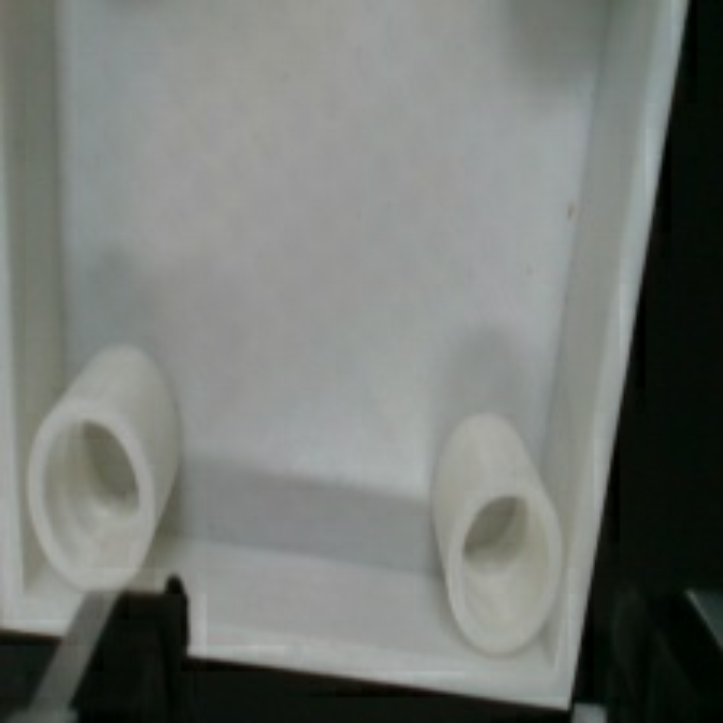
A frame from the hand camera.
i need the depth for the spot at (450, 121) Answer: Depth: 145mm.
Along the viewing direction, how far away is the spot at (492, 482)? Answer: 140mm from the camera.
Compute the depth of the spot at (204, 585) in camera coordinates. Answer: Somewhere near 148mm.
